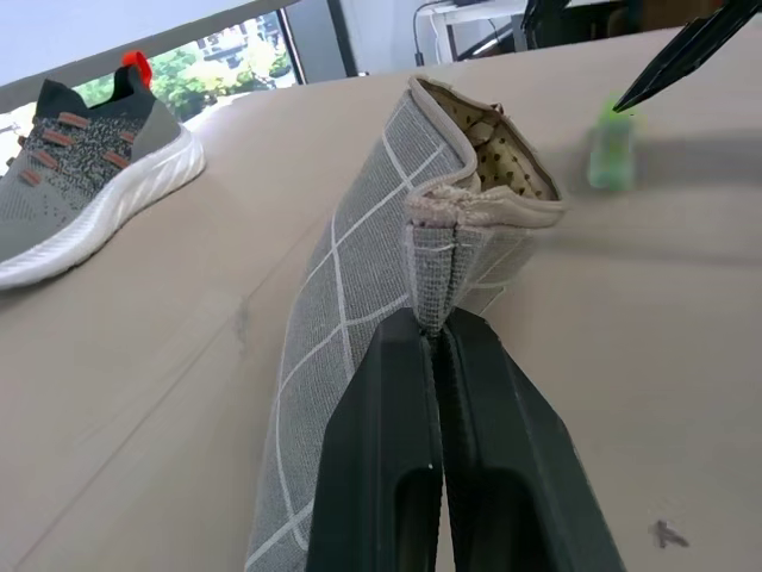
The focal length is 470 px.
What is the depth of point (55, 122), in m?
0.308
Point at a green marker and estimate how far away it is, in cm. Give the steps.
Location: (611, 153)
Endpoints: (591, 149), (632, 149)
Span in pixels = 632 − 591 = 41 px
True span ≈ 2.0 cm
Depth = focal length × true span ÷ span in pixels = 470 × 2.0 ÷ 41 = 22.9 cm
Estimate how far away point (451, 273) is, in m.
0.079
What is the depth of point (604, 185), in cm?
22.8
